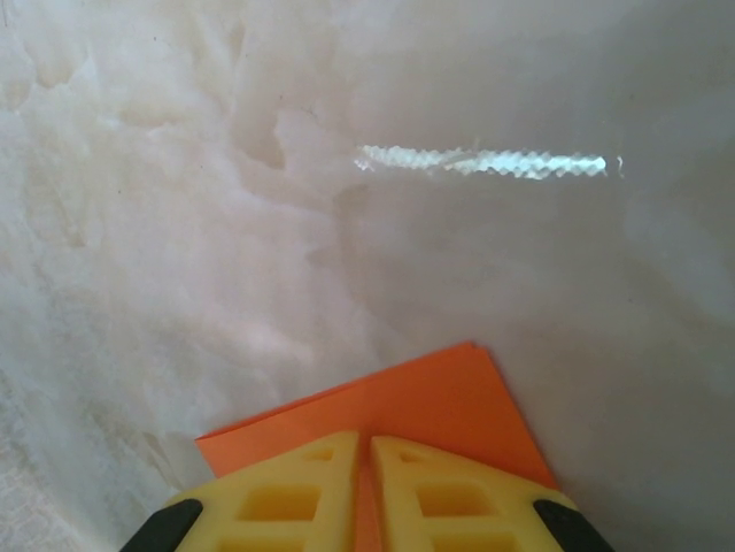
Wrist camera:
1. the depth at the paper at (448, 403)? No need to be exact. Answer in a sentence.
The paper at (448, 403) has a depth from the camera of 8 cm.
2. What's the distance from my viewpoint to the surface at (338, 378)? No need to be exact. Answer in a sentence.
The camera sees the surface at (338, 378) at a depth of 9 cm.
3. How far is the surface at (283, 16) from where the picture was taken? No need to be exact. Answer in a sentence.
The depth of the surface at (283, 16) is 7 cm.
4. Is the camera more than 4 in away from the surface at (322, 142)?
No
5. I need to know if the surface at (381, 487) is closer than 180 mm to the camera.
Yes
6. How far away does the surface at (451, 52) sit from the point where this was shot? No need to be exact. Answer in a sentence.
From the lens, the surface at (451, 52) is about 6 cm away.
